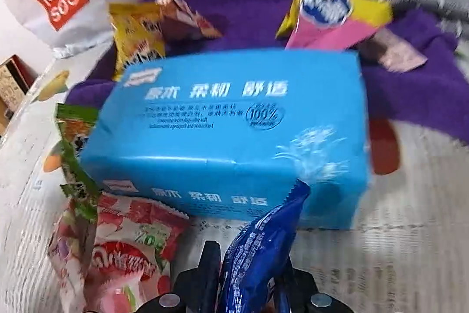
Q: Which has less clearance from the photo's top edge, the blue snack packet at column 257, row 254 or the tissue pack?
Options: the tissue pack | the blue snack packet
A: the tissue pack
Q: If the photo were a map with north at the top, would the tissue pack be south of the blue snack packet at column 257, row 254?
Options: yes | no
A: no
